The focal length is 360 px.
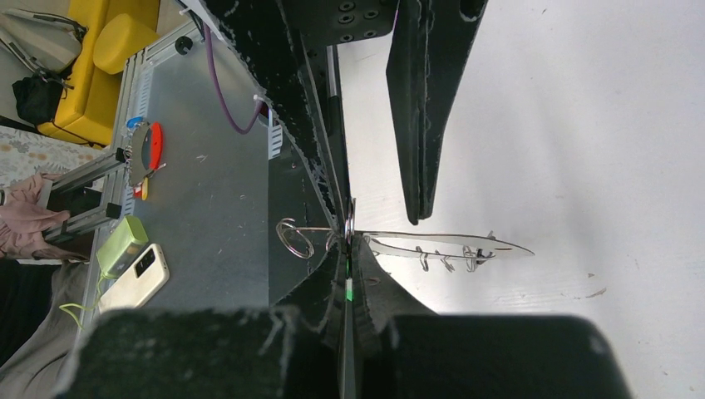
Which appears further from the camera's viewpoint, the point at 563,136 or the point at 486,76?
the point at 486,76

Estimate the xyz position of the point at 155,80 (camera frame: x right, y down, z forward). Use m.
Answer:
(-0.445, -0.276, 0.802)

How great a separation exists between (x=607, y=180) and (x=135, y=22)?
2.478 m

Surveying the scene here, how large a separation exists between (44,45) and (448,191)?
8.761ft

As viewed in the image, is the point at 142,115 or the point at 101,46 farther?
the point at 101,46

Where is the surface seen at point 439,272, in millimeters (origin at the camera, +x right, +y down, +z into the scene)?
(93, 75, 386)

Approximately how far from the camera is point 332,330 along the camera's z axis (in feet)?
0.195

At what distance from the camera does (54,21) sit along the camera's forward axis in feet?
6.953

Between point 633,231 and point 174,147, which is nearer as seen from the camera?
point 633,231

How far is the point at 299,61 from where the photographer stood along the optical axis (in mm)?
101

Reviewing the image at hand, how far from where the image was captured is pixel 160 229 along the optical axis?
63.4 centimetres

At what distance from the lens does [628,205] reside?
324 millimetres

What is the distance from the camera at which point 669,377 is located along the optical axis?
0.920ft

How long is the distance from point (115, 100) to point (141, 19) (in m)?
0.681

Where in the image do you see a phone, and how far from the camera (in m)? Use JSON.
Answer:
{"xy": [137, 274], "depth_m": 0.608}

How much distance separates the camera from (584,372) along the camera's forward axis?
0.030 metres

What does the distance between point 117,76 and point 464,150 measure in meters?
2.447

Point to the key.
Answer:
(349,291)

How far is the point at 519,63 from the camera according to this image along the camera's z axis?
16.23 inches

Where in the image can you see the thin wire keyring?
(296, 238)
